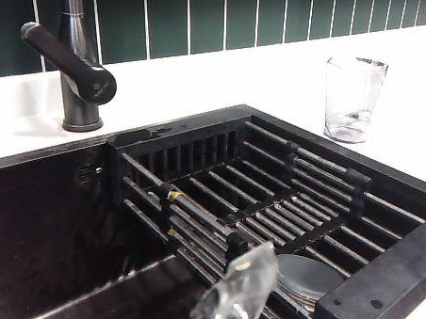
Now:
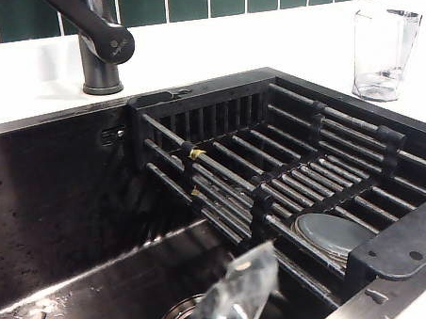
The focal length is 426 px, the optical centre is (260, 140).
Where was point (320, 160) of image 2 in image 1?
[293, 198]
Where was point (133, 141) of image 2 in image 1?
[111, 178]
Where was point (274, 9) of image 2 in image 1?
[251, 47]
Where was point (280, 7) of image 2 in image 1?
[257, 45]
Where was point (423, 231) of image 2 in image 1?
[384, 279]
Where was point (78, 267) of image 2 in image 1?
[52, 303]
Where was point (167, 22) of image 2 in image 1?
[147, 58]
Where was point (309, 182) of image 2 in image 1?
[282, 220]
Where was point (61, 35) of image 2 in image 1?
[43, 71]
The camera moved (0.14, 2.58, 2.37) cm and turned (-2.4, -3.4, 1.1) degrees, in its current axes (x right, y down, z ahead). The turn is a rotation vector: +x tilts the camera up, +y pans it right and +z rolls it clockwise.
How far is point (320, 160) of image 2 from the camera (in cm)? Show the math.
In image 1: (293, 198)
Lens distortion: small
With the camera's turn undone = (293, 198) rotated by (2.4, 3.4, -1.1) degrees = (319, 179)
Parallax in y = 179 - 160 = 19 px
Pixels from centre = 179 - 140 = 39 px
Depth = (focal length × move down - pixels from centre × move ahead) / parallax = (426 × 2.58 - 39 × 2.37) / 19 = (1099.08 - 92.43) / 19 = 1006.65 / 19 = 53.0 cm
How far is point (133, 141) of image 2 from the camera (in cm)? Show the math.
In image 1: (111, 178)
Lens distortion: small
With the camera's turn undone = (111, 178) rotated by (2.4, 3.4, -1.1) degrees = (140, 162)
Parallax in y = 162 - 141 = 21 px
Pixels from centre = 162 - 140 = 22 px
Depth = (focal length × move down - pixels from centre × move ahead) / parallax = (426 × 2.58 - 22 × 2.37) / 21 = (1099.08 - 52.14) / 21 = 1046.94 / 21 = 49.9 cm
